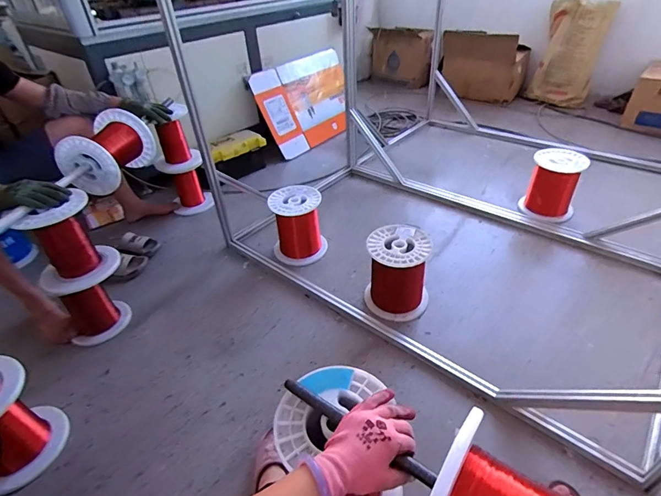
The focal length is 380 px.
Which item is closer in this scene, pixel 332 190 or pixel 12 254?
pixel 12 254

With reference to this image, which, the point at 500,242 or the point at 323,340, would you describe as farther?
the point at 500,242

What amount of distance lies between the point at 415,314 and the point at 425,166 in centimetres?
98.8

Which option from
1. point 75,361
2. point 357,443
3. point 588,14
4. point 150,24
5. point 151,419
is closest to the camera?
point 357,443

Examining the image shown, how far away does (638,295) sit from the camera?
120.4 cm

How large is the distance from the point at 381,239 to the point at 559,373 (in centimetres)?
60.8

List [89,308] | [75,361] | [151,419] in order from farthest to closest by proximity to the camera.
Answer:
[89,308] → [75,361] → [151,419]

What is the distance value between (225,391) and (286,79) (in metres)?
1.75

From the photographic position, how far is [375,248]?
3.740ft

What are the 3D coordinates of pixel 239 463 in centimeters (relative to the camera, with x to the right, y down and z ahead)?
(-21.4, 50.6, 89.5)

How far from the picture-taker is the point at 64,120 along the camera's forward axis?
1.55m

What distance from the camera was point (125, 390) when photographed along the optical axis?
3.513 ft

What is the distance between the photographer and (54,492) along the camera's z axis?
880mm

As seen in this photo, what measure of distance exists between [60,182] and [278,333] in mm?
790

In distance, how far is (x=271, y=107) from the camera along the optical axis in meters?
2.01

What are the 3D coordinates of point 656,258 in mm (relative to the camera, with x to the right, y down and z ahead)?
(1151, 38, 1342)

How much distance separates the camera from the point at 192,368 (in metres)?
1.13

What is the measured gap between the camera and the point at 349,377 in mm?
579

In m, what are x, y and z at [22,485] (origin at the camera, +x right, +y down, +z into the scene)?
(-0.726, 0.560, 0.896)

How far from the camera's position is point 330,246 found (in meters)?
1.56

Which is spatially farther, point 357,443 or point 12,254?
point 12,254

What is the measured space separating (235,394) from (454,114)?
2166 mm

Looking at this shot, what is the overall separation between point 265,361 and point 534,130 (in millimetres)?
2027
